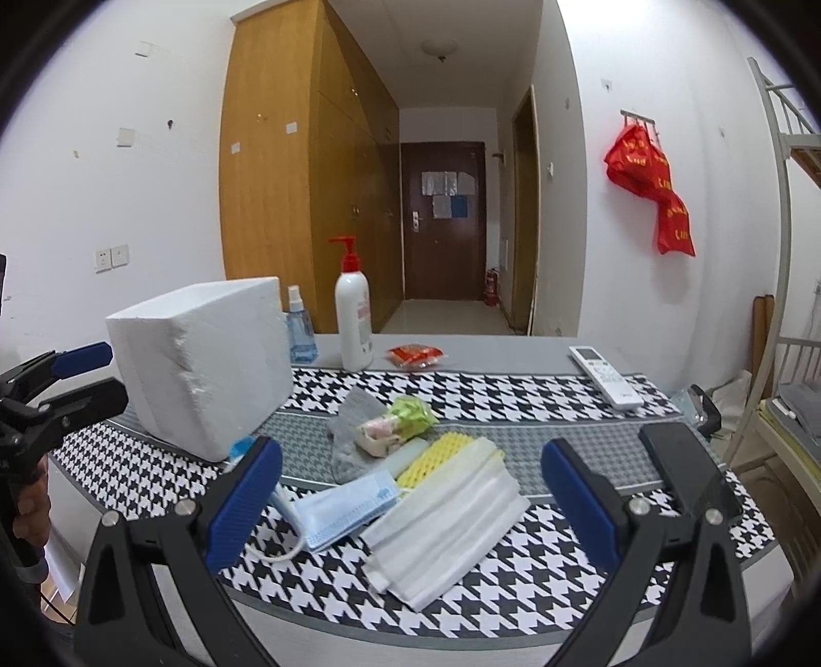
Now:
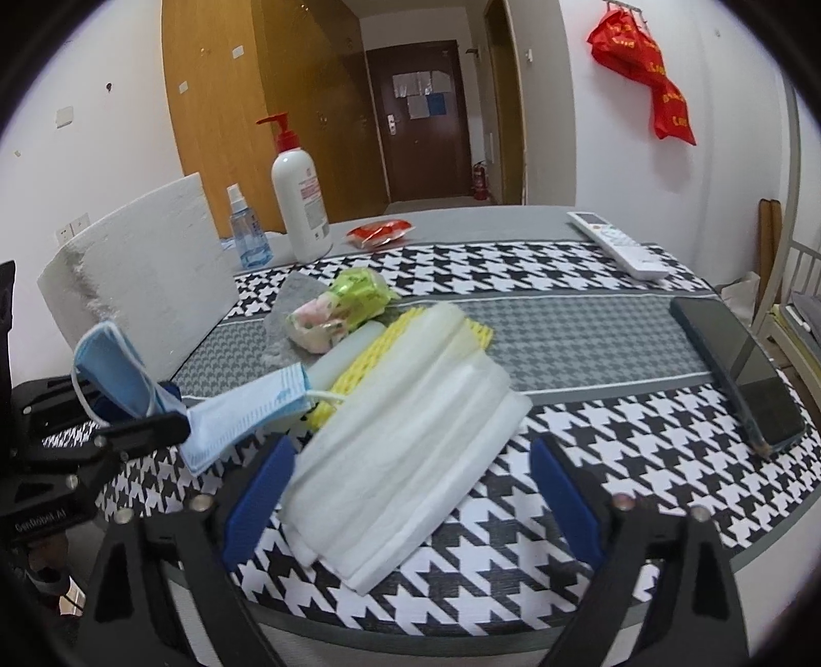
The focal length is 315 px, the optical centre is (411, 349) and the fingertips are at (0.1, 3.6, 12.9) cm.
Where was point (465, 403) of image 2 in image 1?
[491, 501]
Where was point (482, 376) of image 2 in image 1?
[503, 485]
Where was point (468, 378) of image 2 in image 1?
[494, 486]
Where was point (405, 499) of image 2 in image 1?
[450, 554]
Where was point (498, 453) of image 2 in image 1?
[506, 532]
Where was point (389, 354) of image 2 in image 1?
[443, 467]
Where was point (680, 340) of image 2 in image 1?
[642, 458]
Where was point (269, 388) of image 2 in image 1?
[368, 488]
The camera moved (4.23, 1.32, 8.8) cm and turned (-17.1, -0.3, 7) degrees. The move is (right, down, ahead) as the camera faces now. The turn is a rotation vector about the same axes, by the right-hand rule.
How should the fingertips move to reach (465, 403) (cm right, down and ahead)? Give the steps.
Same point in image 1: (491, 501)
Lens distortion: too large to triangulate
Estimated depth: about 13.3 cm
Right of the camera = (x - centre x) * depth / focal length = (465 - 411) * 13.3 / 315 = 2.3 cm
Down from the camera = (y - centre y) * depth / focal length = (403 - 349) * 13.3 / 315 = 2.3 cm
From the fingertips = (right, down, depth) - fingertips = (2.3, 2.3, 13.3) - (0.1, 3.6, 12.9) = (2.2, -1.3, 0.4) cm
Between the fingers? maybe
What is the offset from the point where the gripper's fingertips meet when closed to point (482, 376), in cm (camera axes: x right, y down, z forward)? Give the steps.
Same point in image 1: (503, 485)
Lens distortion: too large to triangulate
Estimated depth: about 13.8 cm
Right of the camera = (x - centre x) * depth / focal length = (482 - 411) * 13.8 / 315 = 3.1 cm
Down from the camera = (y - centre y) * depth / focal length = (376 - 349) * 13.8 / 315 = 1.2 cm
From the fingertips = (right, down, depth) - fingertips = (3.1, 1.2, 13.8) - (0.1, 3.6, 12.9) = (3.0, -2.4, 0.9) cm
Between the fingers? no
